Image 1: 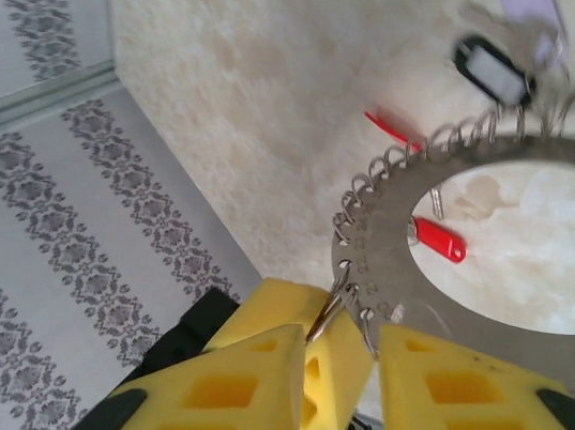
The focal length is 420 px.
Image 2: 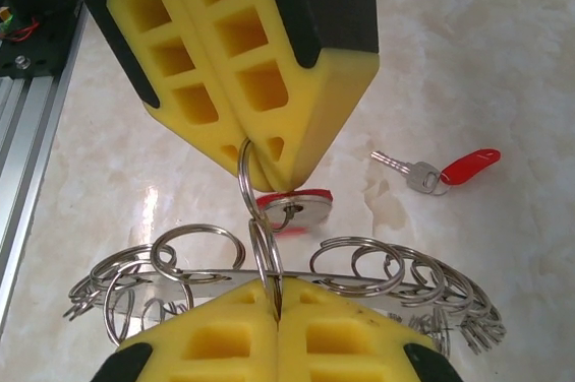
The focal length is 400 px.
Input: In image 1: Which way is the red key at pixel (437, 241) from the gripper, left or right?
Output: right
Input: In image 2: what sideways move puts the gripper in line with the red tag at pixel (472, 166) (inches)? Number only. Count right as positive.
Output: +5.6
